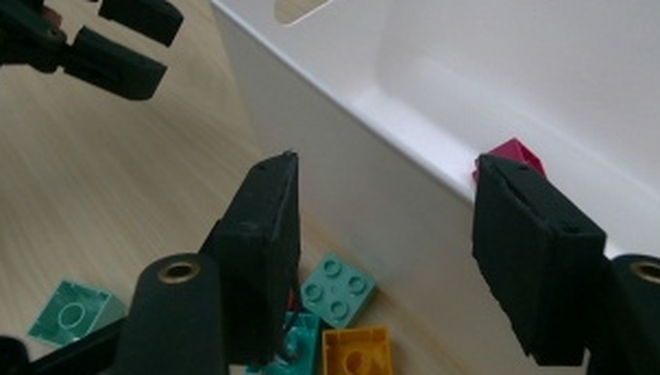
Prompt: How much further from the camera does the point at (482, 328) appear to be than the point at (530, 304)? Say it as you would aloud.
Response: eleven centimetres

Prompt: What's nearer the camera in this picture, the point at (617, 243) or the point at (486, 234)?
Response: the point at (486, 234)

Prompt: which one closer to camera, the point at (22, 105) or the point at (632, 236)?
Response: the point at (632, 236)

Prompt: Need depth of the point at (410, 286) from the camera. Say it as you would aloud.
Response: twenty-two centimetres

